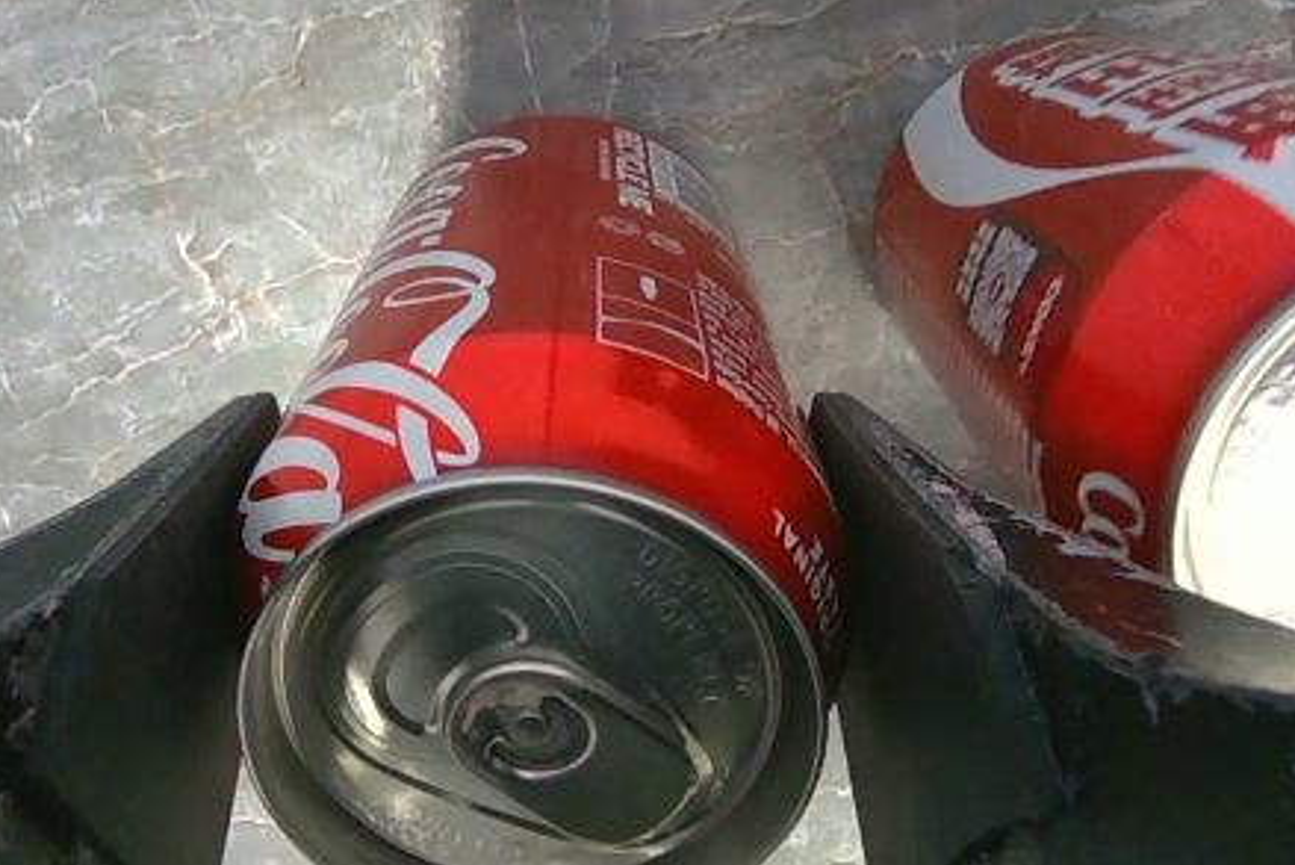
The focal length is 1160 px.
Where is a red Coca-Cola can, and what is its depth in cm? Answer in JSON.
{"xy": [547, 547], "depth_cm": 10.4}
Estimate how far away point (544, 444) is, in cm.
10.4
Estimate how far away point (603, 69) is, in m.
0.203
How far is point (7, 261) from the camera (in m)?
0.221
